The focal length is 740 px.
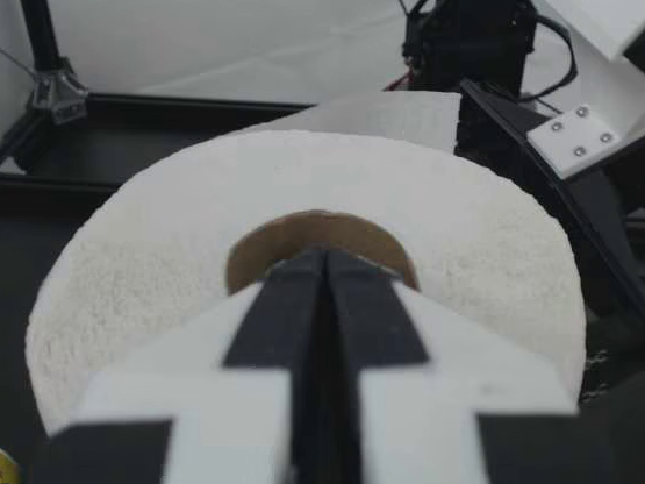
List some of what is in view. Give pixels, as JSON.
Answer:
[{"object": "roll", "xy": [149, 298]}, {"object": "core", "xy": [277, 235]}]

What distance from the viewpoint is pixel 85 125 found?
26.61 inches

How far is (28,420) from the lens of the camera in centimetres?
42.5

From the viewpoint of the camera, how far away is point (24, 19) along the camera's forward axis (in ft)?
2.092

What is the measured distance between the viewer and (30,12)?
63.1 centimetres

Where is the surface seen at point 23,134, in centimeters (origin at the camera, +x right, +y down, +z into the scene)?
(-25.4, -9.2, 63.4)

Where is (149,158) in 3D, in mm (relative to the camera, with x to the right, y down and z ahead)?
(-147, -71, 634)

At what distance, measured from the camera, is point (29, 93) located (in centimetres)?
66.4

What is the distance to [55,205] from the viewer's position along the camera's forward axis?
1.905 ft

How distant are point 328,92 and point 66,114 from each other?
0.251 metres

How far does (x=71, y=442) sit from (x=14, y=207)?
569mm

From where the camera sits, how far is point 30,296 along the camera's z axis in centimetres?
50.5

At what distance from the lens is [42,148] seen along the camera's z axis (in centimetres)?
64.0
